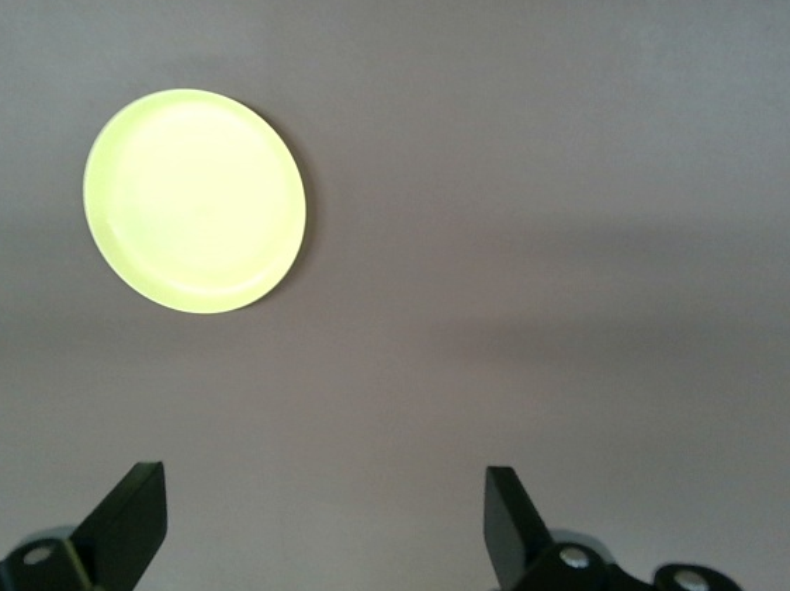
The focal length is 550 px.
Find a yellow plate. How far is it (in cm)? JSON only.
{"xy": [193, 191], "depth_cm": 46.3}
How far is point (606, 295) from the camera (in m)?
0.47
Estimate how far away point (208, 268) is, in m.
0.48
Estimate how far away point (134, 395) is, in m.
0.52
